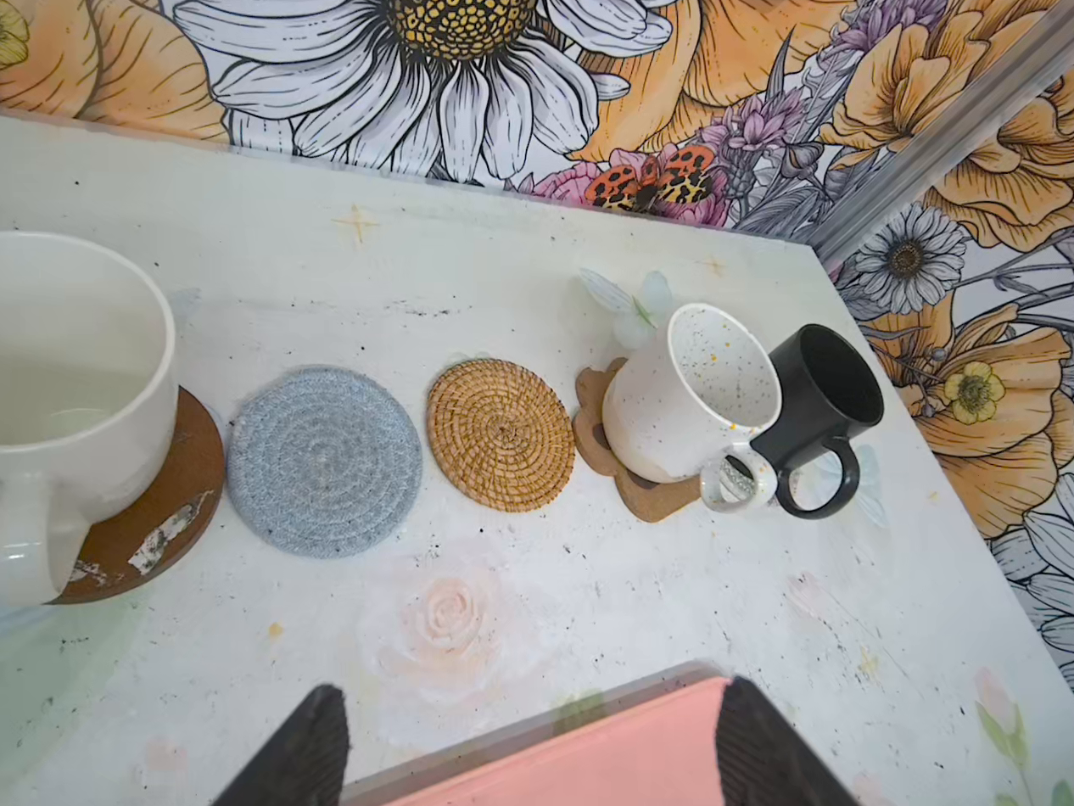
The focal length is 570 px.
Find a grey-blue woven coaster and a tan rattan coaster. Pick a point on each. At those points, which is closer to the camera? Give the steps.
Grey-blue woven coaster: pixel (321, 444), depth ≈ 32.5 cm
Tan rattan coaster: pixel (497, 420), depth ≈ 38.7 cm
Comparison: 32.5 < 38.7
Closer to the camera: grey-blue woven coaster
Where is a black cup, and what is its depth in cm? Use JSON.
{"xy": [813, 427], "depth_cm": 40.5}
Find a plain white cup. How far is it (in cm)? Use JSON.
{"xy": [10, 335], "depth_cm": 22.5}
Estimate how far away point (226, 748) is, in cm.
24.7
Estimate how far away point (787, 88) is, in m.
0.544
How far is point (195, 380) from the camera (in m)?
0.318
